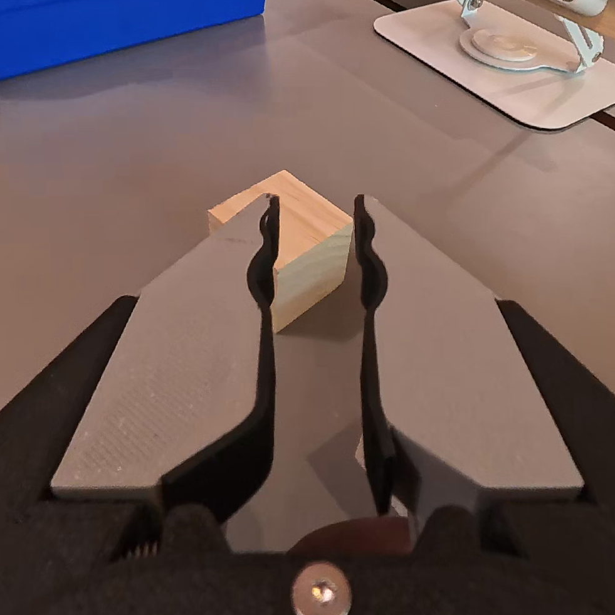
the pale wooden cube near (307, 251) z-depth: 9 in
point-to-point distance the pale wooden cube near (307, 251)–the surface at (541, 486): 7 in
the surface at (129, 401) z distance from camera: 3 in
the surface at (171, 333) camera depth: 3 in
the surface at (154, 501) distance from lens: 3 in
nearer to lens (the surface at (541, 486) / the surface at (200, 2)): the surface at (541, 486)
